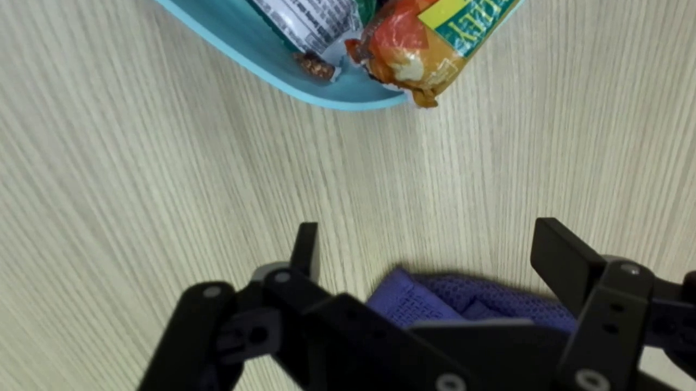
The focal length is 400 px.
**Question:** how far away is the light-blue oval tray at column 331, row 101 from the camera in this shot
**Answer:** Roughly 17.7cm from the viewpoint.

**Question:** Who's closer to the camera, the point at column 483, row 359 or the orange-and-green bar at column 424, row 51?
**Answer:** The nearer one is the point at column 483, row 359.

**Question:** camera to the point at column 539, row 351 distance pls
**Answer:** Estimated at 8.5cm.

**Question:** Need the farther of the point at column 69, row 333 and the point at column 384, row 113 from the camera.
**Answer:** My answer is the point at column 69, row 333.

